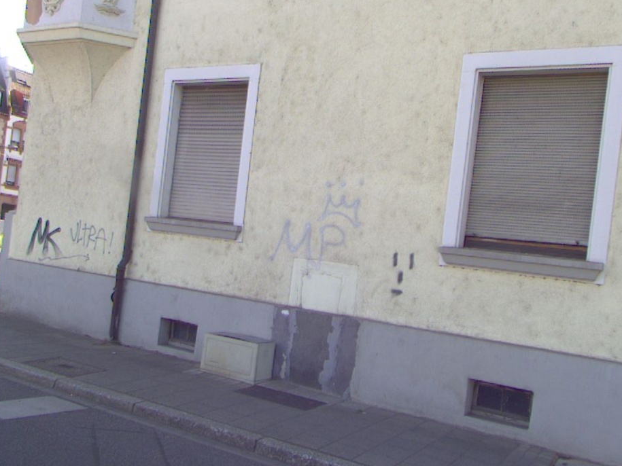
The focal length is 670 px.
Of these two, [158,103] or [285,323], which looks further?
[158,103]

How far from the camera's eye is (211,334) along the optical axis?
26.7ft

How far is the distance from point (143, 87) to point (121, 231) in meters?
1.89

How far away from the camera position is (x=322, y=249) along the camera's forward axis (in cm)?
757

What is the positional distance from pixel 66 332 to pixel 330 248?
4.23 metres

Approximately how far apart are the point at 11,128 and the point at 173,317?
213ft

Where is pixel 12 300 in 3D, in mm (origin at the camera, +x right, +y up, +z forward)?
(-4535, -983, 9957)

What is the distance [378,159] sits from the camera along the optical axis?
7347 mm

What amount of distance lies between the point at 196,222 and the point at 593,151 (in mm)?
4687

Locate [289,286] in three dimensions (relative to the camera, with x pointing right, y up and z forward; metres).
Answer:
(-0.25, -0.60, 7.75)

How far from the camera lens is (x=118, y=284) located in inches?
344

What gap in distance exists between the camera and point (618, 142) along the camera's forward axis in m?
6.22

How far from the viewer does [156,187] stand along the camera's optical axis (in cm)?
883

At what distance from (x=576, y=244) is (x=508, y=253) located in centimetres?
63

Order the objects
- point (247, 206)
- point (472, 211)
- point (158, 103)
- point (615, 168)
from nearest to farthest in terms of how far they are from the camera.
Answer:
point (615, 168)
point (472, 211)
point (247, 206)
point (158, 103)

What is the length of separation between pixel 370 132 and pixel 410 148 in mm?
513

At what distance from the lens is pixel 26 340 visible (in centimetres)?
840

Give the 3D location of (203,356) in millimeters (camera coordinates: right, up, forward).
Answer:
(-1283, -1412, 7870)

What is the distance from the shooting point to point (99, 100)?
9.47 meters

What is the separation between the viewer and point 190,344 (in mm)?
8502

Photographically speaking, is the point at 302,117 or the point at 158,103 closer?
the point at 302,117

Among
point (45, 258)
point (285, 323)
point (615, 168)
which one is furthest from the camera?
point (45, 258)

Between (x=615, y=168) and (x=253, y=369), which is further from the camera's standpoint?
(x=253, y=369)
